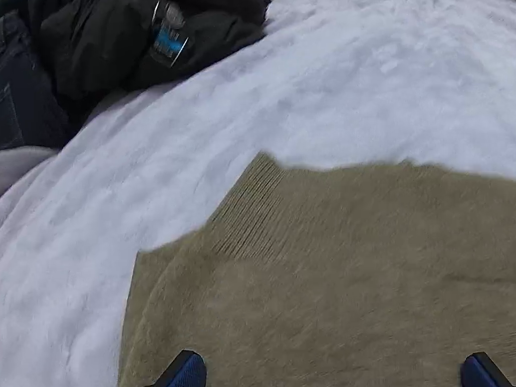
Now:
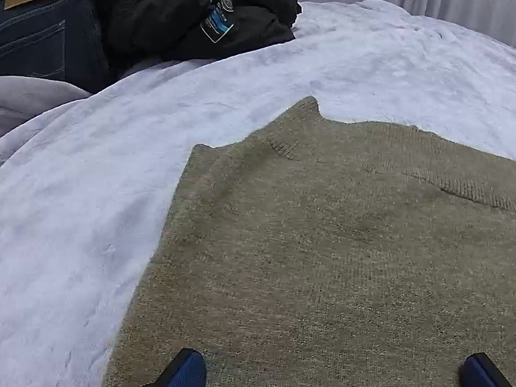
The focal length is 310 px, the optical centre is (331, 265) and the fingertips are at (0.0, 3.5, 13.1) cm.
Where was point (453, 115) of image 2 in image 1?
[461, 119]
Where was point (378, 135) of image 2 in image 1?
[357, 193]
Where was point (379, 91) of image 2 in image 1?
[364, 101]
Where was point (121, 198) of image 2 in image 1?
[79, 326]
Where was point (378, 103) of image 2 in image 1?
[363, 122]
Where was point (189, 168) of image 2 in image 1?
[133, 288]
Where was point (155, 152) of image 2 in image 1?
[106, 252]
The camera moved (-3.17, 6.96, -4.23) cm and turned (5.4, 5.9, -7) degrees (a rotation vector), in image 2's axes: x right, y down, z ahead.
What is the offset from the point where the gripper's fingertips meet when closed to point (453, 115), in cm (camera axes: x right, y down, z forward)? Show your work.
Same point in image 1: (461, 119)
Lens distortion: too large to triangulate
Depth: about 26.4 cm
Right of the camera: about 12.1 cm
Down from the camera: about -14.8 cm
From the fingertips = (right, down, depth) - fingertips = (12.1, -14.8, 26.4) - (0.0, 3.5, 13.1) = (12.1, -18.3, 13.3) cm
Between the fingers? no
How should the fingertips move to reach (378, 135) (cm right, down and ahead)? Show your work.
Same point in image 1: (357, 193)
Lens distortion: too large to triangulate
Depth: about 20.6 cm
Right of the camera: about 3.4 cm
Down from the camera: about -9.3 cm
From the fingertips = (right, down, depth) - fingertips = (3.4, -9.3, 20.6) - (0.0, 3.5, 13.1) = (3.4, -12.8, 7.5) cm
Between the fingers? no
